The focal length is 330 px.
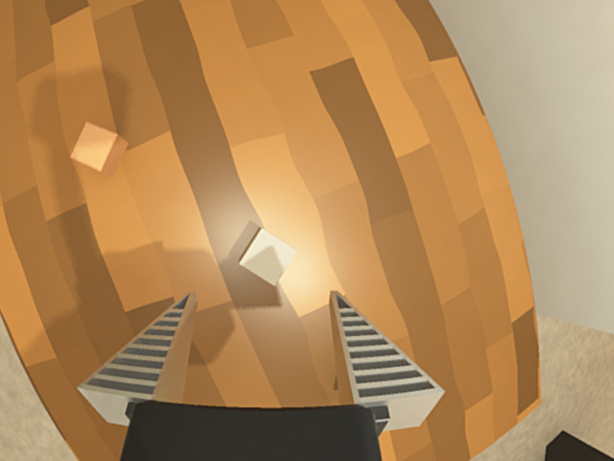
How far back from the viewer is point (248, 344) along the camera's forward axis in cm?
27.7

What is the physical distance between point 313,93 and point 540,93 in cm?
42.4

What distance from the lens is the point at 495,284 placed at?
33.5 cm

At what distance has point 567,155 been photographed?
429mm

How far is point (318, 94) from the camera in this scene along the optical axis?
0.951 ft

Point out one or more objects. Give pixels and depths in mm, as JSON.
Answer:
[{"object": "cube", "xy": [267, 256], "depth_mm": 248}]

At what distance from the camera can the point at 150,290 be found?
0.259 meters

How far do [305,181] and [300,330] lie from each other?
0.130m

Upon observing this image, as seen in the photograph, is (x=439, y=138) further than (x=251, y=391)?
Yes

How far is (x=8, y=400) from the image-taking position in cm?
90.4

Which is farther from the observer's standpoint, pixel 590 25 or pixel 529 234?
pixel 529 234

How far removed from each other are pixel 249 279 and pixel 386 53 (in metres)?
0.260

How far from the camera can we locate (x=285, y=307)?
28.4 centimetres

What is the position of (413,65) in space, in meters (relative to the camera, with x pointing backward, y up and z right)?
(-0.313, 0.172, 0.116)

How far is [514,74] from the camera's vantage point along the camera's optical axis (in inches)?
18.31

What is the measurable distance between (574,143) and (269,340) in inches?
21.12

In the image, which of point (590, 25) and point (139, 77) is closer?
point (139, 77)

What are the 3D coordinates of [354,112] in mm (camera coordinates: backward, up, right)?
(-297, 109, 45)
